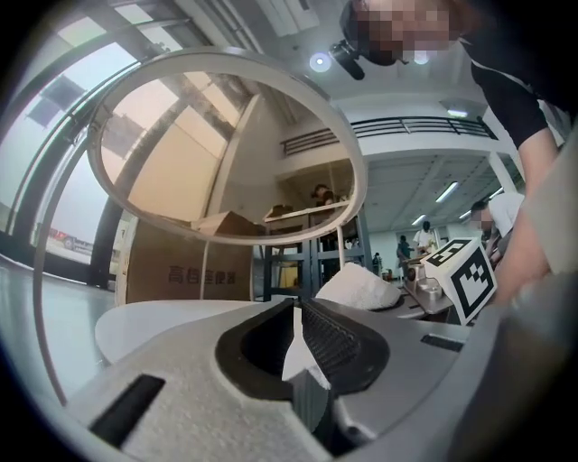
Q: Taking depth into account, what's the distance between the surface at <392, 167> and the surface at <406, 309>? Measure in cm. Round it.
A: About 377 cm apart.
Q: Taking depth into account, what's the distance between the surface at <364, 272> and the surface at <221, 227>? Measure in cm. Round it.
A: About 77 cm apart.
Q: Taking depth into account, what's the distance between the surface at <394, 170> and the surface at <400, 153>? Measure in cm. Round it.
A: About 81 cm apart.
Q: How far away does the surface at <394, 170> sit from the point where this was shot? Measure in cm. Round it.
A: I'd say 273 cm.
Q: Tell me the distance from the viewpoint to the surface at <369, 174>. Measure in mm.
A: Approximately 2989 mm.
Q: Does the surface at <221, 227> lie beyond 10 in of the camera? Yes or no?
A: Yes.
